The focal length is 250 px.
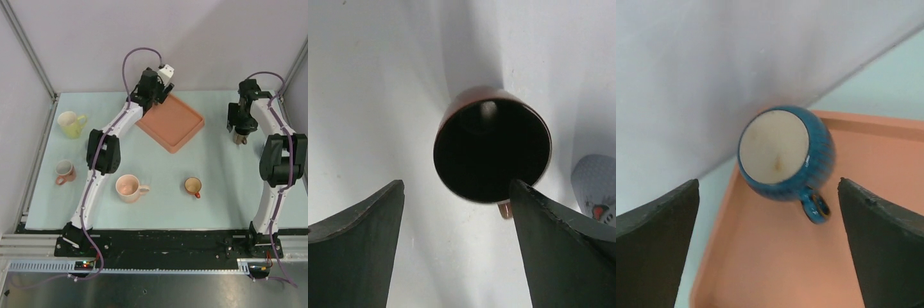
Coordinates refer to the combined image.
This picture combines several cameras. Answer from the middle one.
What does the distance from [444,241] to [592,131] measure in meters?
0.200

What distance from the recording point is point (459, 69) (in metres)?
0.210

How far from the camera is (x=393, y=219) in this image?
125 mm

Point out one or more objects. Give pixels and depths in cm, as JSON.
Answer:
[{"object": "brown cup", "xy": [492, 144], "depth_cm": 21.5}]

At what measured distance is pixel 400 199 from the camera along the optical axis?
13.9cm

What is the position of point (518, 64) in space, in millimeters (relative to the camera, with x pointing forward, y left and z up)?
(210, -47, 75)

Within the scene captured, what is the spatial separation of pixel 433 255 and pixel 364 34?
24.9cm

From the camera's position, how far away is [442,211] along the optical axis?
277mm

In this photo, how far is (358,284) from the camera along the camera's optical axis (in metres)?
0.082

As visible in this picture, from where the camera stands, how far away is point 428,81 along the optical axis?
213 millimetres

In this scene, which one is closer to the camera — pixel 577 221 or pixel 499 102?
pixel 577 221

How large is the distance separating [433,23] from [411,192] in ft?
0.528

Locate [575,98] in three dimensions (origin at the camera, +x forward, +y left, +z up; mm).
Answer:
(224, -101, 50)

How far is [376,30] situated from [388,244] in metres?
0.163

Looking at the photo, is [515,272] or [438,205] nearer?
[438,205]

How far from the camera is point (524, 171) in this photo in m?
0.166

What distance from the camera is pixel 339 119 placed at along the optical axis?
0.225m

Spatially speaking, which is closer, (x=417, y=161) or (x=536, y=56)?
(x=536, y=56)
